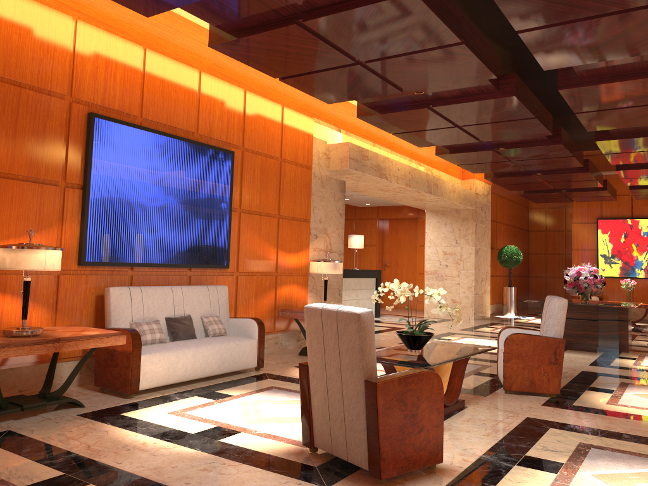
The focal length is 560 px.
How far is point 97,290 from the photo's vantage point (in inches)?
212

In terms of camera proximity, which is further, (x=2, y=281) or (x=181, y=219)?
(x=181, y=219)

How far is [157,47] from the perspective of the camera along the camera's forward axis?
240 inches

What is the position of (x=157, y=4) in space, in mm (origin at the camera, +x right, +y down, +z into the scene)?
(-1353, -1763, 4566)

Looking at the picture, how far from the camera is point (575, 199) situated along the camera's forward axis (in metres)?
15.6

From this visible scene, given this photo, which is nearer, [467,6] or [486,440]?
[486,440]

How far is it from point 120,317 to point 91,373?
651 mm

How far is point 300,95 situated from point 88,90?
3.57 metres

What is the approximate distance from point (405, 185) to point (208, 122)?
485cm

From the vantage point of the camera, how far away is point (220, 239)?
6745 mm

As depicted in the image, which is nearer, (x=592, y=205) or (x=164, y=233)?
(x=164, y=233)

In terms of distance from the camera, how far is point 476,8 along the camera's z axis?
20.9ft

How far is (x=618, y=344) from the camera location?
349 inches

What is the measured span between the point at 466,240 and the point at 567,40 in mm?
9289

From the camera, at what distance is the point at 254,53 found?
5572 millimetres

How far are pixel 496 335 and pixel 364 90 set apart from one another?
6.16 metres

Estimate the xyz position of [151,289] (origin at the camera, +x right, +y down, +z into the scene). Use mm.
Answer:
(-1732, 693, 5633)

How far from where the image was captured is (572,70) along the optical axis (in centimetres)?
633

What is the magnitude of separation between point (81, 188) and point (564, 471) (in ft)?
15.0

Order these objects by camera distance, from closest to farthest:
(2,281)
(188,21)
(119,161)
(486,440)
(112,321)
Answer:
(486,440) < (2,281) < (112,321) < (119,161) < (188,21)

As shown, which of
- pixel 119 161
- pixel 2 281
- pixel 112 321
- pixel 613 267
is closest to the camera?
pixel 2 281

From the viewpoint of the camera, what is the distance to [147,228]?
5.84 metres

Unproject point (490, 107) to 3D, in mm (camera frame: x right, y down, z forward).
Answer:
(2122, -1442, 7135)
